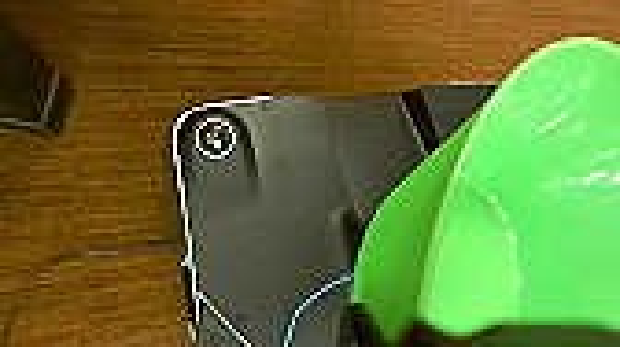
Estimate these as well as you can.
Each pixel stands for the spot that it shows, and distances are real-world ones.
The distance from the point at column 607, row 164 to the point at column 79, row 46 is eight hundred sixty millimetres.
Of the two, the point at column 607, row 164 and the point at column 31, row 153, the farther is the point at column 31, row 153.
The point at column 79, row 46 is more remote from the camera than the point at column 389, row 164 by one hundred seventeen millimetres.
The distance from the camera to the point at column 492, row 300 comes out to one hundred seventy-four millimetres.
